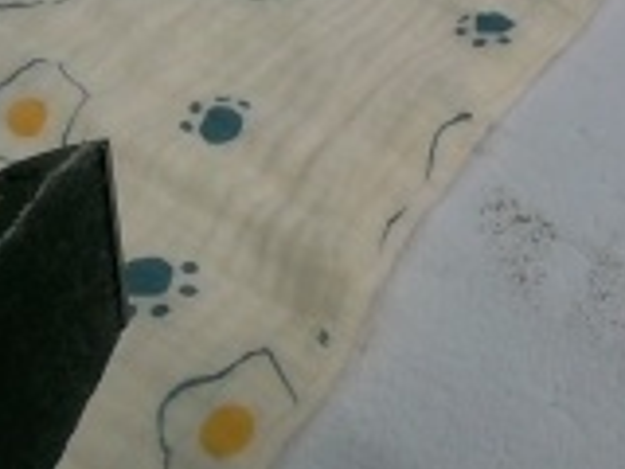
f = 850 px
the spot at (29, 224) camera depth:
84 mm
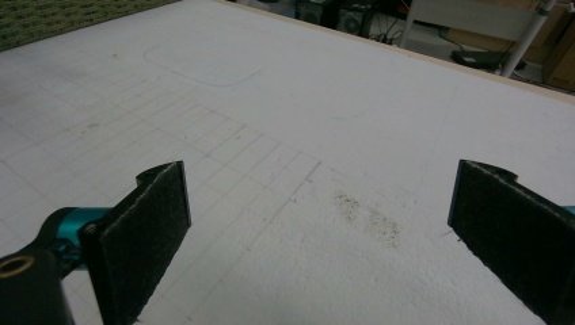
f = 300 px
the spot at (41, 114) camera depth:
262 mm
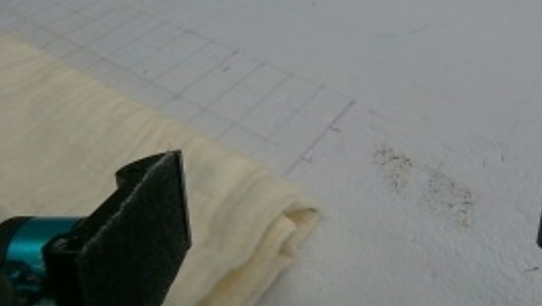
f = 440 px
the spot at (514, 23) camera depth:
268 mm
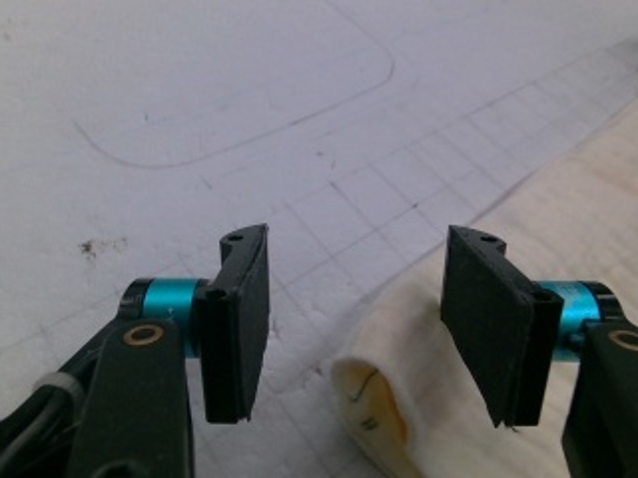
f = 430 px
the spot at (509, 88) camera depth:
216 mm
